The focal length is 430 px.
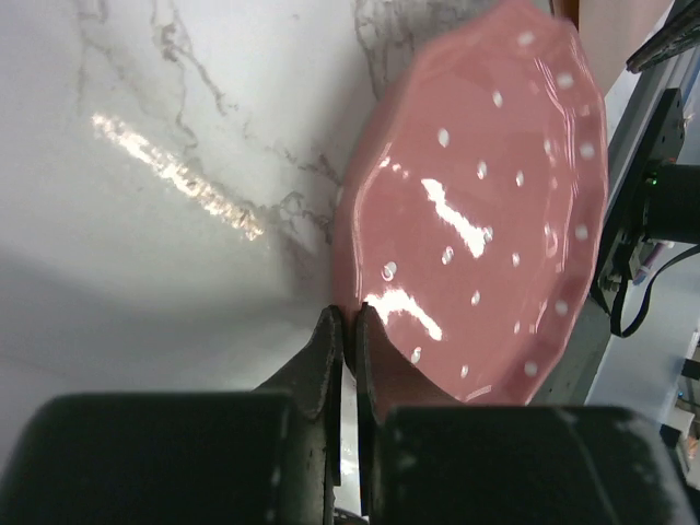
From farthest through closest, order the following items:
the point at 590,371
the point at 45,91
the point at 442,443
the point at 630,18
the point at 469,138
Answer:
the point at 590,371, the point at 630,18, the point at 469,138, the point at 45,91, the point at 442,443

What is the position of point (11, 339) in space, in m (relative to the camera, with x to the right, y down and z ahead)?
(-0.079, 0.017, 0.097)

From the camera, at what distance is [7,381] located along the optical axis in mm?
98

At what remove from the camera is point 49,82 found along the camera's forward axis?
93 millimetres

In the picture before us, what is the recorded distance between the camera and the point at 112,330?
11.1cm

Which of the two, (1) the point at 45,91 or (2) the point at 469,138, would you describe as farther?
(2) the point at 469,138

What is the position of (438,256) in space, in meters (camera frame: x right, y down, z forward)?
(0.035, -0.003, 0.181)

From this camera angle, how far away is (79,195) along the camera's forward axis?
0.331ft

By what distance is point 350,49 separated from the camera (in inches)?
5.67

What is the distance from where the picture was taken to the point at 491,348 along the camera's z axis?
222 mm

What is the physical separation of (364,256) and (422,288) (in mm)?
36

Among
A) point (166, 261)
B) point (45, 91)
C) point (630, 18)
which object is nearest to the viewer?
point (45, 91)

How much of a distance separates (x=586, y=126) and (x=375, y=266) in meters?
0.15

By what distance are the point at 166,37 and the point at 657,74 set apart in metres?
0.40

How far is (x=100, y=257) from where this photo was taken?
0.11 m

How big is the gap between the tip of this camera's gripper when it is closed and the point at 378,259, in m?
0.03

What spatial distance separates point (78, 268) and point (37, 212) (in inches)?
0.61

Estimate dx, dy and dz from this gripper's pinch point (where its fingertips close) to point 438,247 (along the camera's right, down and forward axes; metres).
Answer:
(0.036, -0.026, 0.031)

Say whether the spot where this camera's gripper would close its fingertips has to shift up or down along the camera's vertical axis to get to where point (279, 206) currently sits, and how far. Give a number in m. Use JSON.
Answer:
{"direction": "up", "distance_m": 0.037}

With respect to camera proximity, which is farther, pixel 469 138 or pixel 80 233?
pixel 469 138

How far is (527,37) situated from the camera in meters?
0.18

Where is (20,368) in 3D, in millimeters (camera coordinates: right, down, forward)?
(-79, 24, 100)

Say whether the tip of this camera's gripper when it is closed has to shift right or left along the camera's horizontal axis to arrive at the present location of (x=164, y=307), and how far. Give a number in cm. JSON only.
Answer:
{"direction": "left", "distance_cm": 5.2}

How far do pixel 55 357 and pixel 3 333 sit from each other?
0.01 meters

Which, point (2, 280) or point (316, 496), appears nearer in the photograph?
point (316, 496)

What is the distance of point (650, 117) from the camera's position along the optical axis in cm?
35.4
